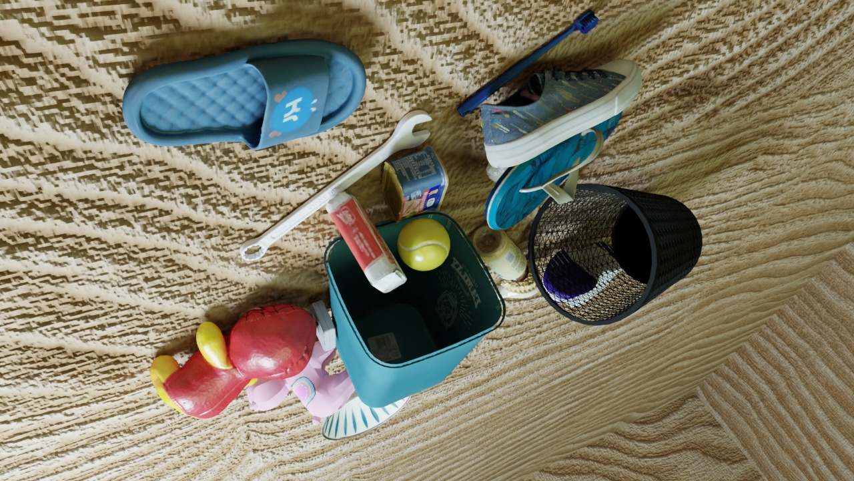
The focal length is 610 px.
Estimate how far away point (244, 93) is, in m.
0.52
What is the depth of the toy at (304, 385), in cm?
93.3
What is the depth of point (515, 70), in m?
0.69
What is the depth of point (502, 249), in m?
0.96
